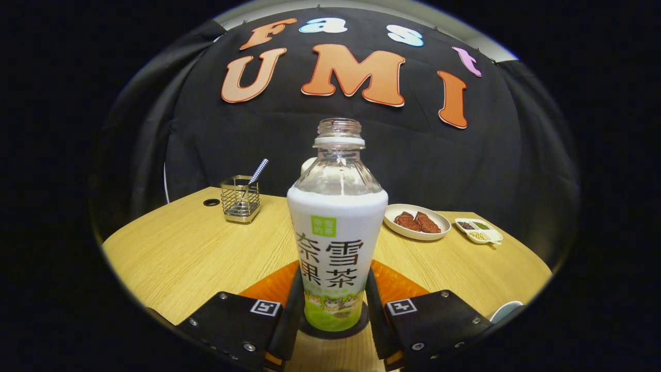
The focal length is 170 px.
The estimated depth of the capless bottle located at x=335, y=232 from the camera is 7.8 centimeters.
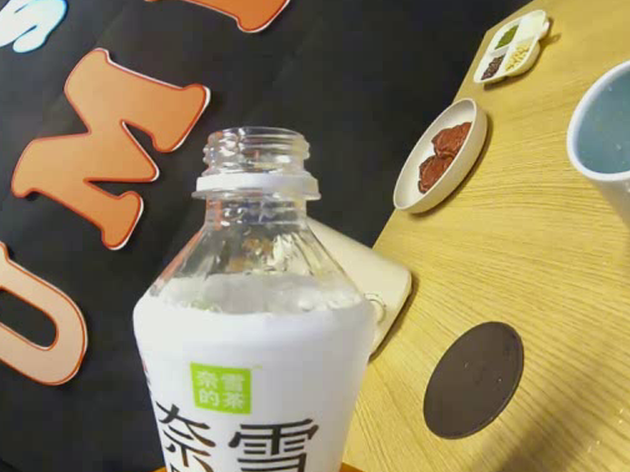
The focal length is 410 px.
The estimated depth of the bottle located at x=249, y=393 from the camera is 7.3 centimeters.
